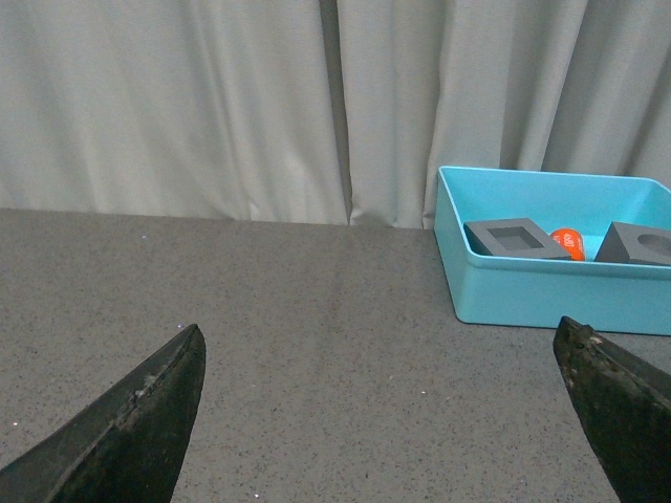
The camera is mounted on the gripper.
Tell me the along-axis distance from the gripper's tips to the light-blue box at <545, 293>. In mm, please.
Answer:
293 millimetres
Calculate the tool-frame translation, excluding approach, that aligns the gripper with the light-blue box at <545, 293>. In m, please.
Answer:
0.22 metres to the right, 0.19 metres down
